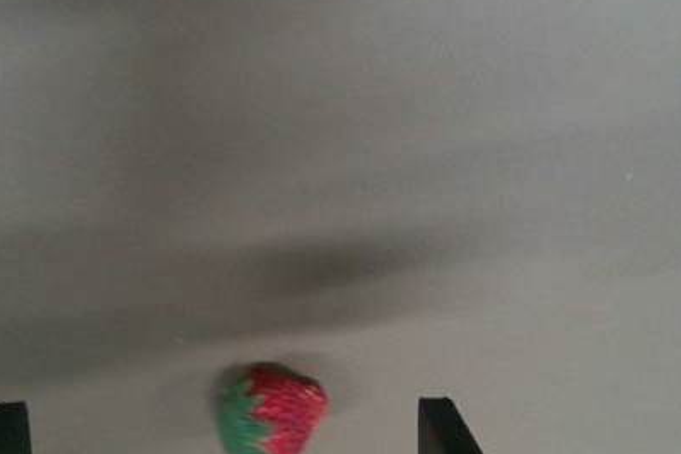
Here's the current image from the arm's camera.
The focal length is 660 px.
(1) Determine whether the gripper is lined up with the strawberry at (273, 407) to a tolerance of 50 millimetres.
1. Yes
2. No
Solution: 1. Yes
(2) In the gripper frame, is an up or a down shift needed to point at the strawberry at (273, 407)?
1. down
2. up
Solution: 1. down
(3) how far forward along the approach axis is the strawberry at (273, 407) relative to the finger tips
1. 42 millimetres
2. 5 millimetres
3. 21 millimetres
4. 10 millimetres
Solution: 1. 42 millimetres
